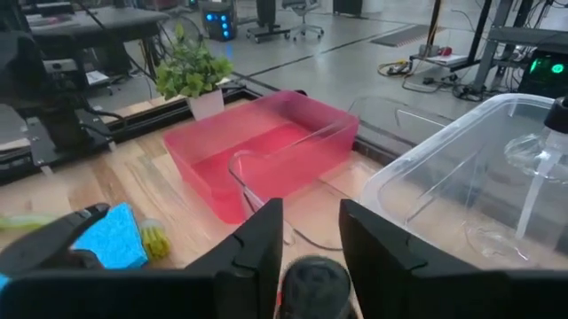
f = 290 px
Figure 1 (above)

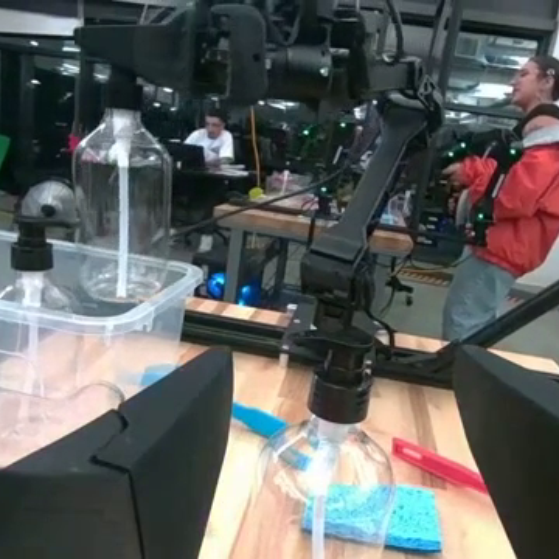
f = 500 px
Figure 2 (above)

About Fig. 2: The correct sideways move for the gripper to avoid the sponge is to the left.
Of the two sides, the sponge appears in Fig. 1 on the left.
